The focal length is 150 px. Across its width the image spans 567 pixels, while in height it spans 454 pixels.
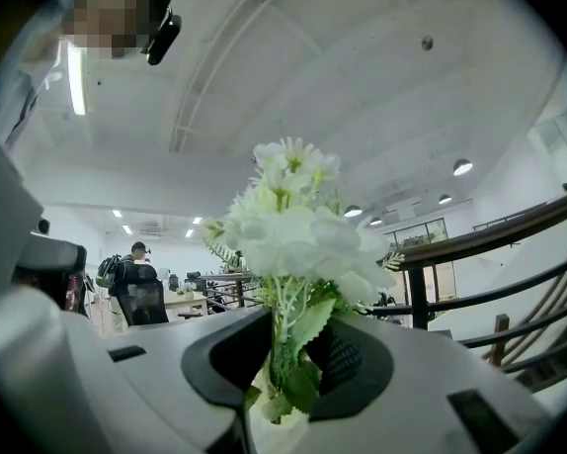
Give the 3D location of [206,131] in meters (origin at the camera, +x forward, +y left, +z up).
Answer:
(2.500, 1.513, 1.894)

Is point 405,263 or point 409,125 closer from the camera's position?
point 405,263

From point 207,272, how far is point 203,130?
619.0 centimetres

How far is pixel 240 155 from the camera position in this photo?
132.32 inches

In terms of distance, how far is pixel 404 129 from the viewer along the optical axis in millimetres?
2600

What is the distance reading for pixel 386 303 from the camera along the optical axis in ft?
20.792

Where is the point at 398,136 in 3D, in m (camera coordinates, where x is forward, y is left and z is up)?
(2.861, -2.869, 2.310)

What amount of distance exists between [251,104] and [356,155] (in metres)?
2.960

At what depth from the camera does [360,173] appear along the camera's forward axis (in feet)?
14.232

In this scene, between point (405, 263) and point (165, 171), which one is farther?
point (165, 171)

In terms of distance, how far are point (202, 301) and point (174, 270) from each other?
18.820 ft

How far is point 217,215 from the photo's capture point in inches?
125.73

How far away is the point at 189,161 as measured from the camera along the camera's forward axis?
9.199ft

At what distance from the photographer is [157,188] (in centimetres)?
234.9

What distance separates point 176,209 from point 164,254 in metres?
4.560

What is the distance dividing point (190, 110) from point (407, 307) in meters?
3.361

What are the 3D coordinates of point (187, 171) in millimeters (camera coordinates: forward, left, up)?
(2779, 2040, 1182)

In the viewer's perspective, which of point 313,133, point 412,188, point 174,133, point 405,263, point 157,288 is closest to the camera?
point 405,263

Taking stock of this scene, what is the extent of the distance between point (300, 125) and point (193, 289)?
346.6cm

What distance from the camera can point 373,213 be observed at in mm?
6093

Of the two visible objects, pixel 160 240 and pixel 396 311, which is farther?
pixel 160 240

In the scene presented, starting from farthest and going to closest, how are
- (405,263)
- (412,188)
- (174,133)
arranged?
(412,188), (174,133), (405,263)

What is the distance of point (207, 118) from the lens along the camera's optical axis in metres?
2.239
